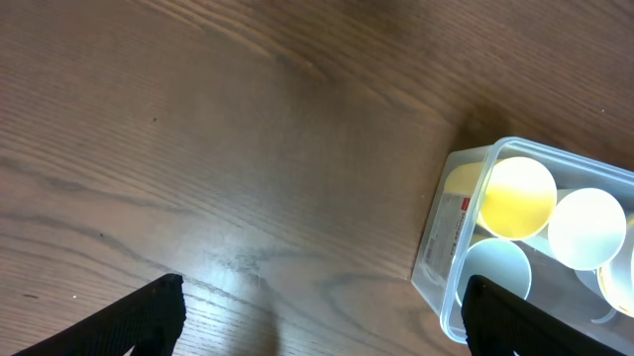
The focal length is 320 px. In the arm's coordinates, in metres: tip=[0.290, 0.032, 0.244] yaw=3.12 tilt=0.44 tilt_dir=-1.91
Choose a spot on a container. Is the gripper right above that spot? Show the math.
Container: at (560, 295)
Spot straight below the gripper: (284, 199)
Offset right in the picture: about 0.347 m
Offset up in the picture: about -0.124 m
Picture right, in the arm's axes = (cos(yaw), sin(yaw)) = (cos(3.12), sin(3.12)) = (-1.000, 0.022)
Picture up, in the arm's axes = (-sin(yaw), cos(yaw)) = (-0.022, -1.000)
Move = offset right * picture right + offset up * picture up = 0.347 * (-1.000, 0.022) + (-0.124) * (-0.022, -1.000) = (-0.344, 0.132) m
Target = tip + move = (0.290, 0.032) + (-0.344, 0.132) = (-0.054, 0.164) m
Length of the move = sqrt((-0.344)^2 + 0.132^2) = 0.368 m
Lined up (within 0.02 m)? 0.368 >= 0.02, so no
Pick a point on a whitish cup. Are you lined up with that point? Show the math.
Whitish cup: at (586, 225)
Spot straight below the gripper: (284, 199)
Offset right in the picture: about 0.277 m
Offset up in the picture: about -0.016 m
Picture right, in the arm's axes = (cos(yaw), sin(yaw)) = (cos(3.12), sin(3.12)) = (-1.000, 0.022)
Picture up, in the arm's axes = (-sin(yaw), cos(yaw)) = (-0.022, -1.000)
Move = offset right * picture right + offset up * picture up = 0.277 * (-1.000, 0.022) + (-0.016) * (-0.022, -1.000) = (-0.277, 0.022) m
Target = tip + move = (0.290, 0.032) + (-0.277, 0.022) = (0.013, 0.054) m
Length of the move = sqrt((-0.277)^2 + 0.022^2) = 0.278 m
Lined up (within 0.02 m)? 0.278 >= 0.02, so no
